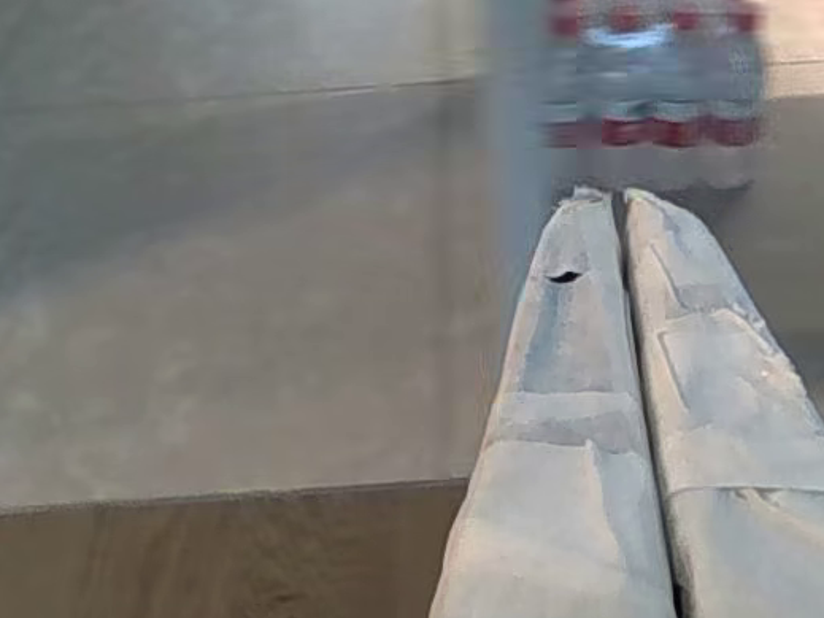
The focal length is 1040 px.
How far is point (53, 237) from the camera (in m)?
1.174
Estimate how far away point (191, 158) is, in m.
1.270
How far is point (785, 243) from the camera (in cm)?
112.5
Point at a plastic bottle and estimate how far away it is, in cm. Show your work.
Pixel: (740, 59)
Edge pixels: (726, 188), (748, 4)
Span in the image = √((748 − 726)² + (188 − 4)²) = 185 px
Physical span ≈ 21.0 cm
Distance = focal length × physical span ÷ span in the image = 1040 × 21.0 ÷ 185 = 118.1 cm
